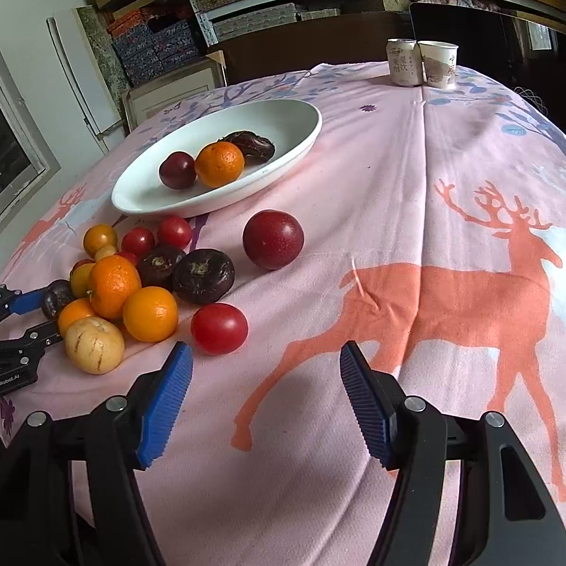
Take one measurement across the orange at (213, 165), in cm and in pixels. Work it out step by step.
Actual span: about 4.6 cm
Endpoints: (197, 174), (242, 152)
Span in the image = sqrt((242 - 197)^2 + (174 - 152)^2) = 50 px
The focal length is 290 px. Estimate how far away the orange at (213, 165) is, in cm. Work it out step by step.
Depth = focal length * actual span / span in the image = 290 * 4.6 / 50 = 26.7 cm
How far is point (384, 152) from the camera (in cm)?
26.1
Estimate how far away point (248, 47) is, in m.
1.040
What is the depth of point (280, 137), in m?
0.322
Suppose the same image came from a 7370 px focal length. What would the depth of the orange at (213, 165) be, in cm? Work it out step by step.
Depth = focal length * actual span / span in the image = 7370 * 4.6 / 50 = 678.0 cm
